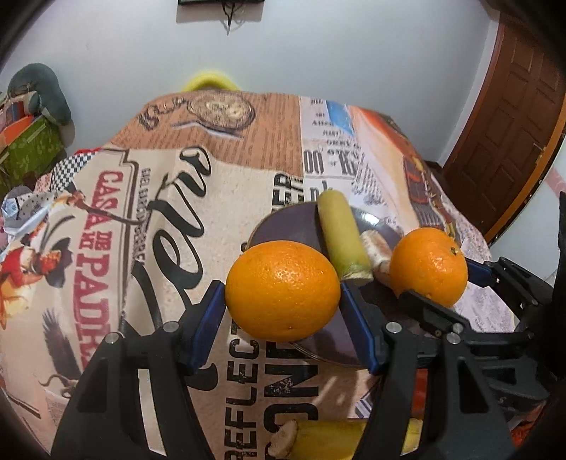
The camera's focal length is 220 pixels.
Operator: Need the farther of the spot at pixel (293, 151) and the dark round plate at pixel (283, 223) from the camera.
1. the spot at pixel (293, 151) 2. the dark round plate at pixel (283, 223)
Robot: 1
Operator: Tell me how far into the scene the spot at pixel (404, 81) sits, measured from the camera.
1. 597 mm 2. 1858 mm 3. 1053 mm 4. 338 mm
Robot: 3
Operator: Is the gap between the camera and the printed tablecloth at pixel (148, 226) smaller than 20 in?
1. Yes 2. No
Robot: 1
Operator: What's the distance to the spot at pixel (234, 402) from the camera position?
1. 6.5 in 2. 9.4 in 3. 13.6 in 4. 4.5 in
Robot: 4
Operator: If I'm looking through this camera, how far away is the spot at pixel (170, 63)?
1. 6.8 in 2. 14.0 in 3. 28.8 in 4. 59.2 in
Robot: 3
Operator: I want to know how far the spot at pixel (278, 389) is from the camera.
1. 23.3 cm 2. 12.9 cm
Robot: 2
